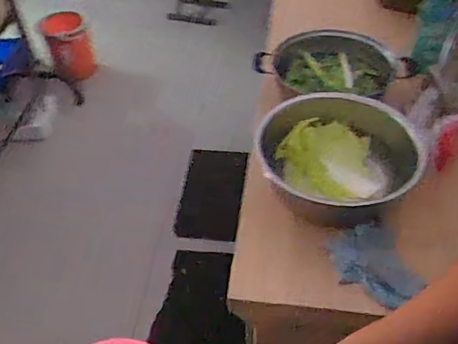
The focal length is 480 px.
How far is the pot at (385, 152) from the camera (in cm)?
88.0
